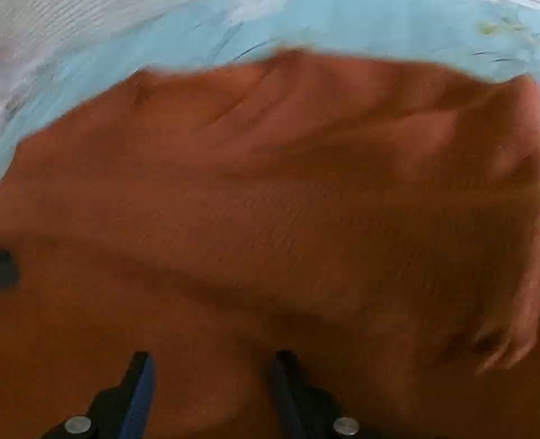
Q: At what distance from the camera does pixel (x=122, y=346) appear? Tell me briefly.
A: Pixel (x=122, y=346) lies at roughly 14.5 cm from the camera.
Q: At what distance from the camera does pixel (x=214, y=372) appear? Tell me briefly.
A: Pixel (x=214, y=372) lies at roughly 12.8 cm from the camera.
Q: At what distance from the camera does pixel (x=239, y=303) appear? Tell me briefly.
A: Pixel (x=239, y=303) lies at roughly 14.4 cm from the camera.
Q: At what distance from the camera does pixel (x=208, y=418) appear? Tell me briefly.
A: Pixel (x=208, y=418) lies at roughly 11.6 cm from the camera.
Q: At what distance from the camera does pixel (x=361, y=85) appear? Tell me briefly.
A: Pixel (x=361, y=85) lies at roughly 19.3 cm from the camera.
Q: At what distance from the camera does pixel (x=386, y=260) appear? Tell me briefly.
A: Pixel (x=386, y=260) lies at roughly 13.3 cm from the camera.
